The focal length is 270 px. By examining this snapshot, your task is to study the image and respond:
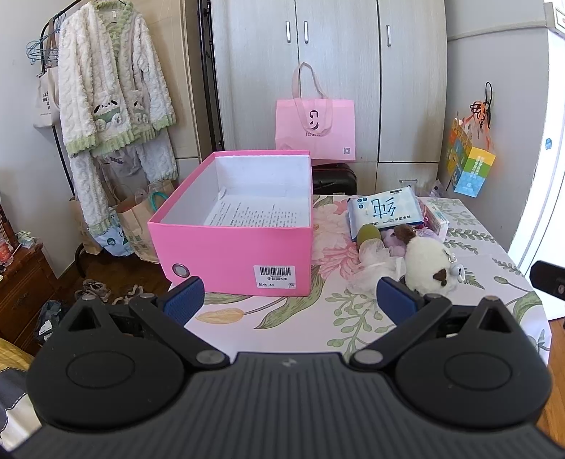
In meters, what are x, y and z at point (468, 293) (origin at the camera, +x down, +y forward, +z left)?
(0.097, 0.314, -0.268)

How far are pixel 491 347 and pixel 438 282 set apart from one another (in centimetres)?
28.0

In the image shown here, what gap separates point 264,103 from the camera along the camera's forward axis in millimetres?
1044

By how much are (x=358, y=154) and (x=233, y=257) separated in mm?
1008

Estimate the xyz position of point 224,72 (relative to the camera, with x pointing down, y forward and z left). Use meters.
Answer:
(-0.651, 0.971, 0.247)

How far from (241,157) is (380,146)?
32.78 inches

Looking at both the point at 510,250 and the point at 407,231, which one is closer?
the point at 407,231

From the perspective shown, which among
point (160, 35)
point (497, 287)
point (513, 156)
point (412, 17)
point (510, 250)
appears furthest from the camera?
point (160, 35)

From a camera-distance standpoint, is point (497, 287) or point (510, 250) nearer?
point (497, 287)

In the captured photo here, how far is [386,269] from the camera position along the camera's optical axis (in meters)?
0.32

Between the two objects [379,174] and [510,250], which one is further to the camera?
[379,174]

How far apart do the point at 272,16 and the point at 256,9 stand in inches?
3.00

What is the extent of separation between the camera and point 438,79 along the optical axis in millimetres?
935

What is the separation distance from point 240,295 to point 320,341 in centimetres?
12.6

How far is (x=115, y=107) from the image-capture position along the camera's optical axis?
31.07 inches

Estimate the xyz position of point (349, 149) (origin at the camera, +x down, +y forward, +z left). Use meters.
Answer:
(-0.306, 0.986, -0.258)

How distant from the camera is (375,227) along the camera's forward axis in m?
0.42

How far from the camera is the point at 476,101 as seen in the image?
2.350 feet

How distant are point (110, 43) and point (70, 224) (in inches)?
41.44

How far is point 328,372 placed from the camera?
0.06 meters

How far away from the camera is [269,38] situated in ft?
2.92

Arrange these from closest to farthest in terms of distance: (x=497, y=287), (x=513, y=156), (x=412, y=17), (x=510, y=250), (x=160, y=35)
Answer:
(x=497, y=287), (x=513, y=156), (x=510, y=250), (x=412, y=17), (x=160, y=35)

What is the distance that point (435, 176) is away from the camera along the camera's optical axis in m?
1.20
